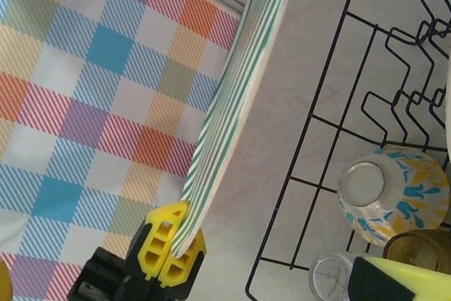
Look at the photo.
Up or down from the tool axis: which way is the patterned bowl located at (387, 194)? Move down.
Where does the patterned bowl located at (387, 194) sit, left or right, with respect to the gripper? Right, no doubt.
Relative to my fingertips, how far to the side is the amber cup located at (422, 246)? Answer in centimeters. 21.0 cm to the right.
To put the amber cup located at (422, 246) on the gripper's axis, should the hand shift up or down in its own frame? Move down.
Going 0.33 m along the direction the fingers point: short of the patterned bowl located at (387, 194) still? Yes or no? No
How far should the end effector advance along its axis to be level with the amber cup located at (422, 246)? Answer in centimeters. About 15.6 cm, forward only.
